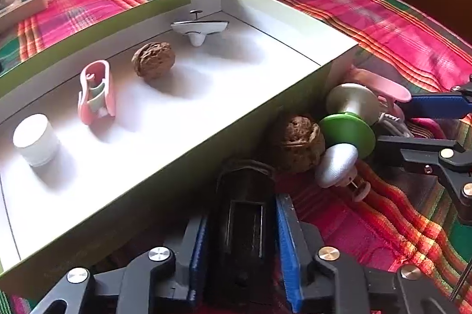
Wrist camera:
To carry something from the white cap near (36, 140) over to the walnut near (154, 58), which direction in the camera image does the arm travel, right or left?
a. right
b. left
a
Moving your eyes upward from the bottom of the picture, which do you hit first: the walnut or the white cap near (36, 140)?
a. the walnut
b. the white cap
b
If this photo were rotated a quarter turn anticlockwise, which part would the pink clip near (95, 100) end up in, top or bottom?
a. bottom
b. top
a
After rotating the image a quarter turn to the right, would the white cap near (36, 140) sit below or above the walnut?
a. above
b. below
a
